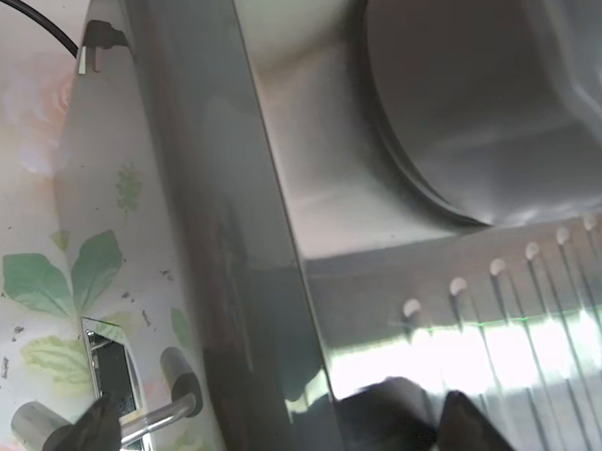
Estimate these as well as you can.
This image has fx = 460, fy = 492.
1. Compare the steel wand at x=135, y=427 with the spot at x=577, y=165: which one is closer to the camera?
The spot at x=577, y=165 sits closer.
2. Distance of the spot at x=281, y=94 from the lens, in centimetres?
The depth is 9.9 centimetres.
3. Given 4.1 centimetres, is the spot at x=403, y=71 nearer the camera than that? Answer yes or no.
no
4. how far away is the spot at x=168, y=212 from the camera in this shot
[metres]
The spot at x=168, y=212 sits about 0.094 metres away.
